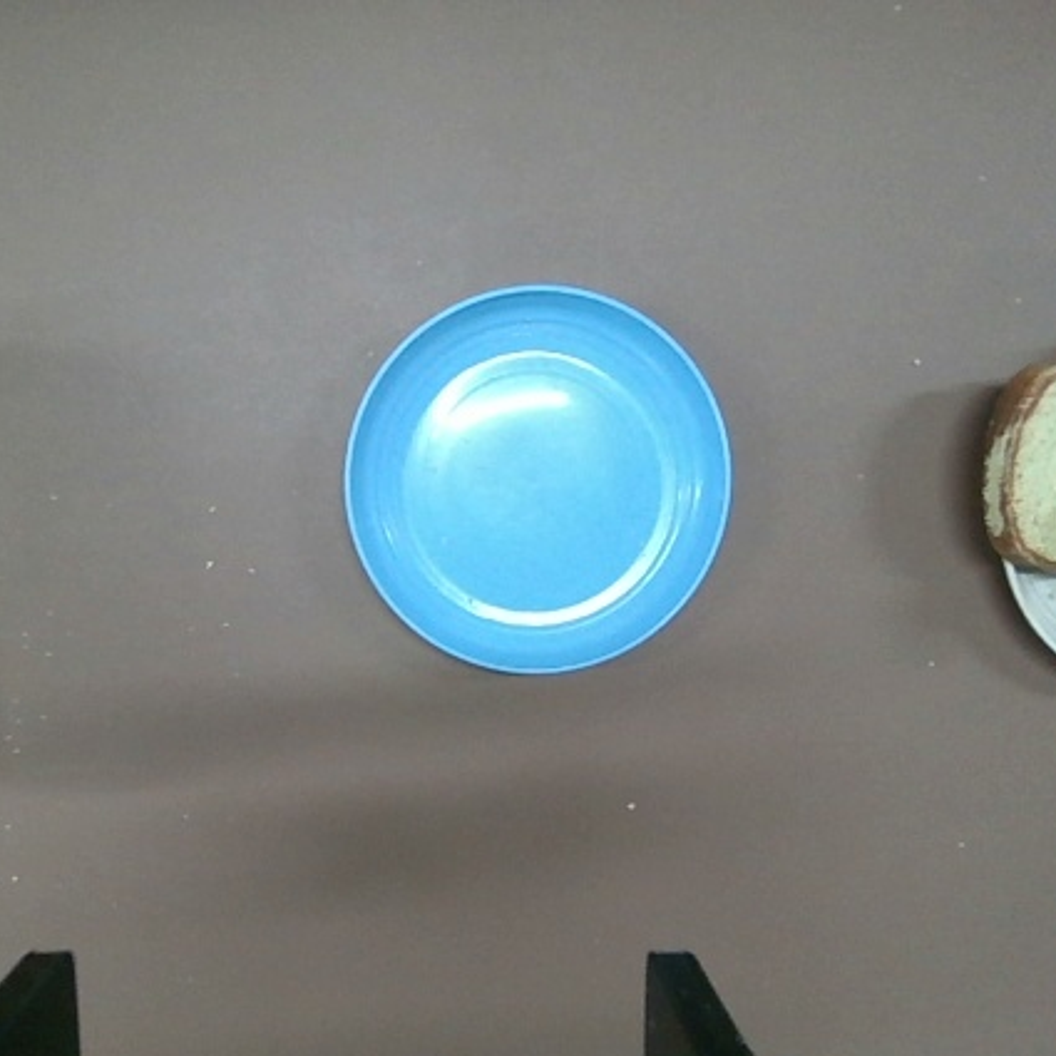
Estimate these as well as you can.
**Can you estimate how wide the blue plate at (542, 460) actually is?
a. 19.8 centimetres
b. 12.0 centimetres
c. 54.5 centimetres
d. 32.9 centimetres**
a

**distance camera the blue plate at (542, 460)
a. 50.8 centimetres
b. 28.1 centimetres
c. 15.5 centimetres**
a

